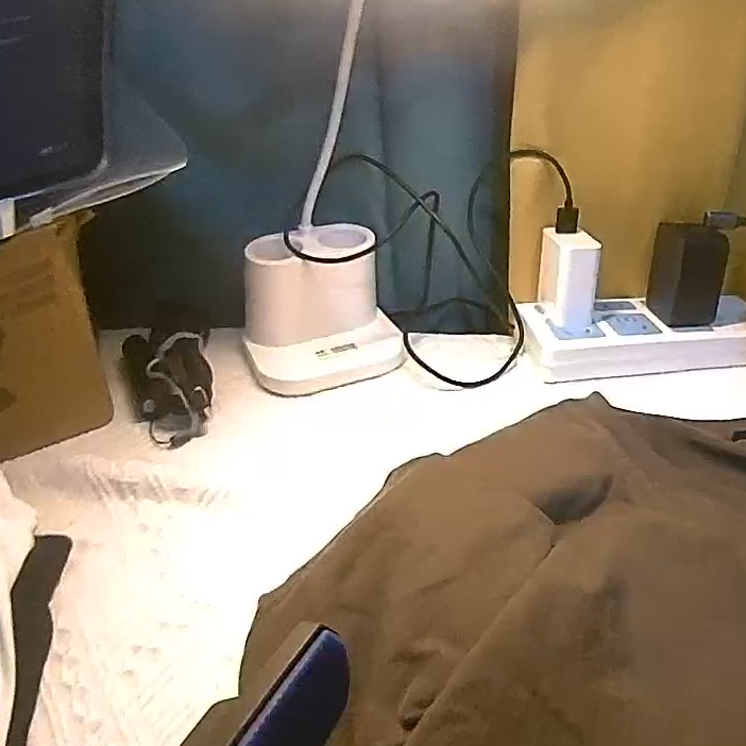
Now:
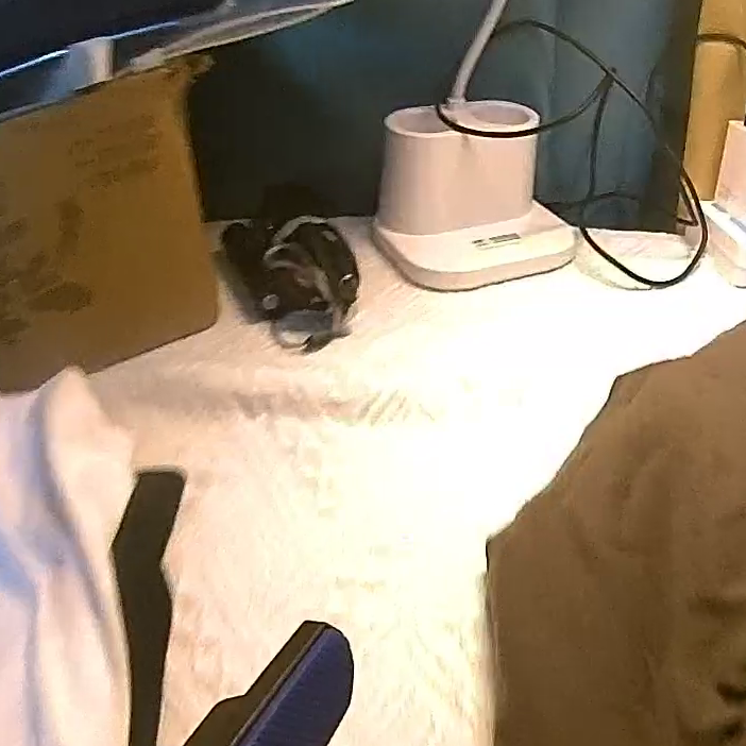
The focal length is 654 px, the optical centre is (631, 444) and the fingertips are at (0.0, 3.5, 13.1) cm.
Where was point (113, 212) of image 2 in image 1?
[26, 334]
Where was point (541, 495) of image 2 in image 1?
[304, 565]
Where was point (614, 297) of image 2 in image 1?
[429, 396]
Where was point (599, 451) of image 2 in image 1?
[344, 533]
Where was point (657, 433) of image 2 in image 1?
[387, 519]
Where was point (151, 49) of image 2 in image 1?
[45, 208]
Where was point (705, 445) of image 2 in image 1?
[420, 531]
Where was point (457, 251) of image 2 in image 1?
[302, 361]
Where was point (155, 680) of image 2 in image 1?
[33, 685]
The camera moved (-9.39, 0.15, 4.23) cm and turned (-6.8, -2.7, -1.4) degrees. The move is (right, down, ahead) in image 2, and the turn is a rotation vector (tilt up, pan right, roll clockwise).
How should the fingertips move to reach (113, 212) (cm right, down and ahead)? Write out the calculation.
In image 1: (26, 334)
Lens distortion: too large to triangulate
Estimated depth ≈ 18.9 cm
Right of the camera ≈ -20.9 cm
Down from the camera ≈ -9.4 cm
Offset = (right, down, depth) − fingertips = (-20.9, -9.4, 18.9) − (0.0, 3.5, 13.1) = (-20.9, -12.9, 5.8) cm
Between the fingers? no
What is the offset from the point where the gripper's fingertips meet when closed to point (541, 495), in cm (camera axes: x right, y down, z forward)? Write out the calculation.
In image 1: (304, 565)
Lens distortion: too large to triangulate
Estimated depth ≈ 20.7 cm
Right of the camera = (x − centre x) × depth ÷ focal length = (541 − 631) × 20.7 ÷ 654 = -2.8 cm
Down from the camera = (y − centre y) × depth ÷ focal length = (495 − 444) × 20.7 ÷ 654 = 1.6 cm
Offset = (right, down, depth) − fingertips = (-2.8, 1.6, 20.7) − (0.0, 3.5, 13.1) = (-2.8, -1.9, 7.6) cm
Between the fingers? no
